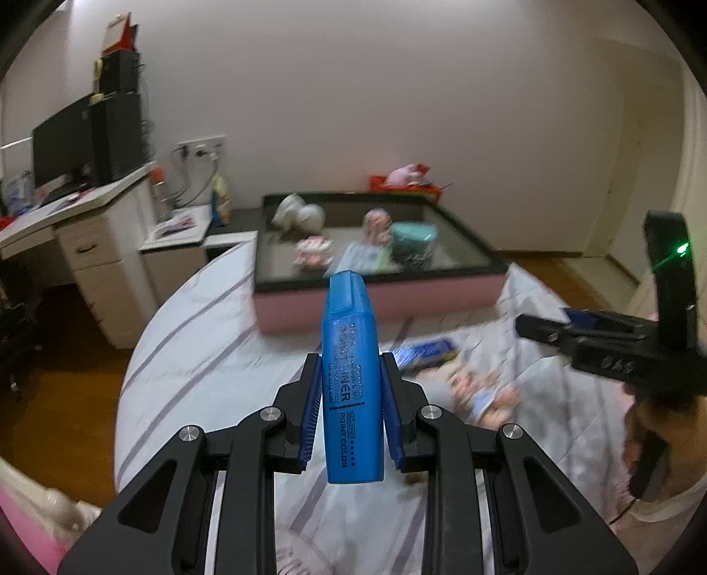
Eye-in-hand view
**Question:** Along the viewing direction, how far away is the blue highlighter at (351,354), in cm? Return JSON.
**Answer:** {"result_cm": 10.5}

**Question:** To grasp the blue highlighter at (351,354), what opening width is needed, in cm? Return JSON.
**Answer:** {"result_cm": 2.3}

